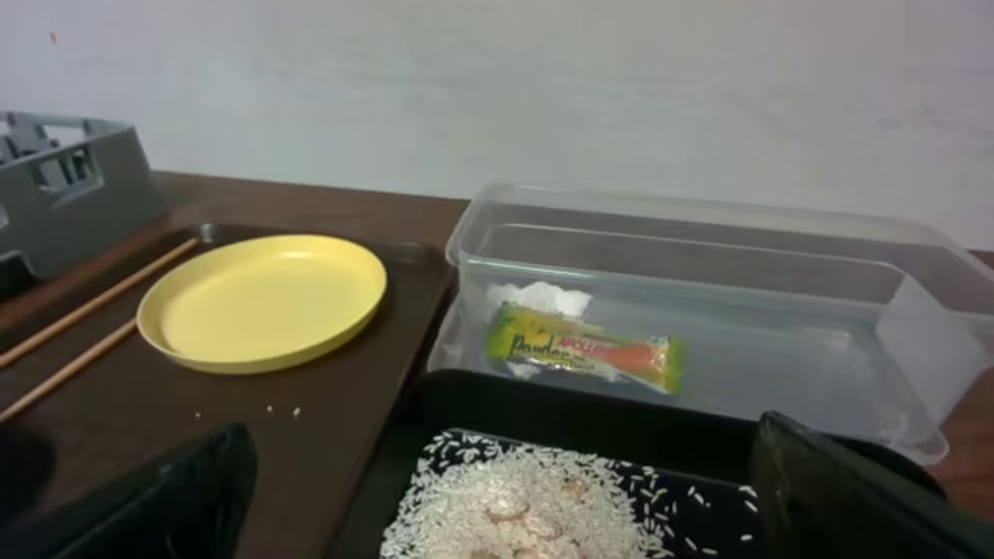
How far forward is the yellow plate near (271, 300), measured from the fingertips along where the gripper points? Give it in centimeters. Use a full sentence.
Counting only the direction the gripper points, the yellow plate near (271, 300) is ahead of the jaw tips by 30.1 centimeters.
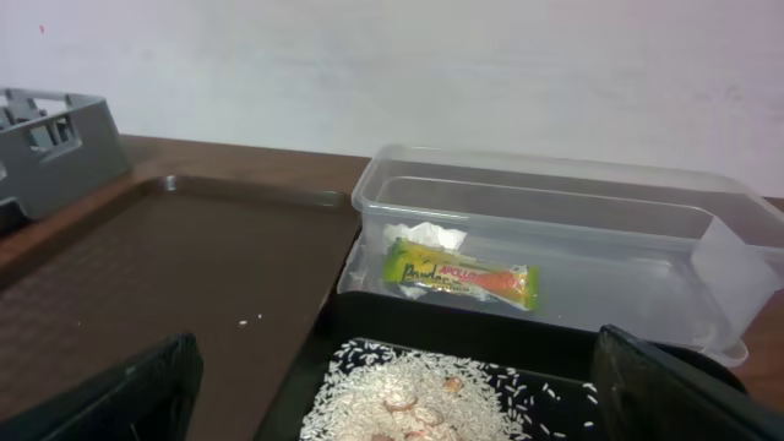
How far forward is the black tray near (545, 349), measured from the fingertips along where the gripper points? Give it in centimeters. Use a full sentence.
Counting only the direction the gripper points, the black tray near (545, 349) is ahead of the jaw tips by 14.2 centimeters.
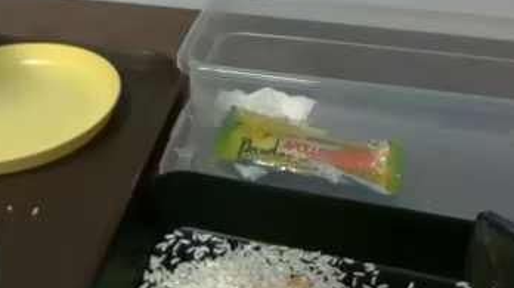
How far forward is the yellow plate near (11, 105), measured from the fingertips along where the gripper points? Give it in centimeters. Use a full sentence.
Counting only the direction the gripper points, the yellow plate near (11, 105) is ahead of the jaw tips by 30.1 centimeters.
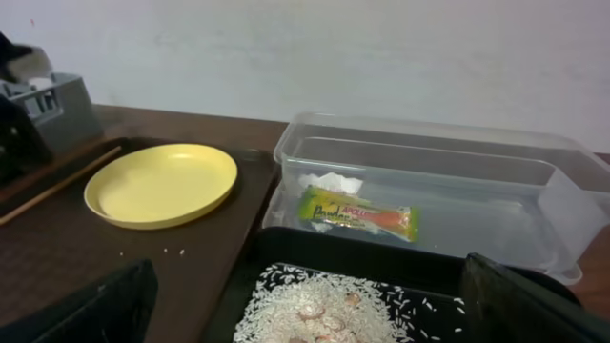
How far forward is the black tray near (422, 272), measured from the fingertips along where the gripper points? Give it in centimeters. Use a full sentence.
Counting only the direction the gripper points, the black tray near (422, 272) is ahead of the jaw tips by 14.3 centimeters.
